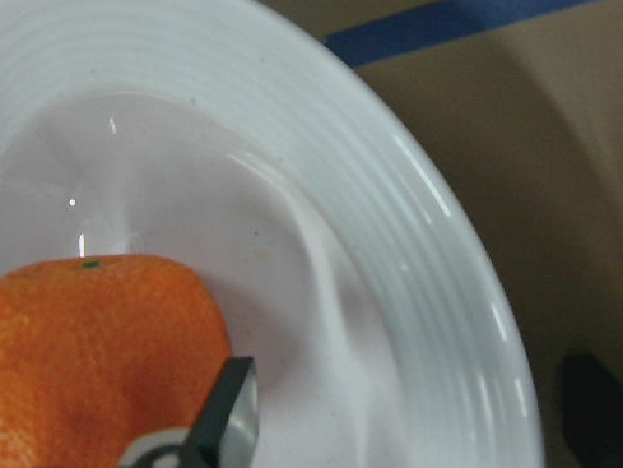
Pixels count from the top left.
Dragging the plate @ <140, 110> to the right in the image: away from the centre or toward the centre?
toward the centre

Which side of the frame, right or left, is free of the plate @ <140, 110>?
right

If someone said the camera shows the orange @ <87, 353> on the gripper's left, would you disagree or agree?
agree

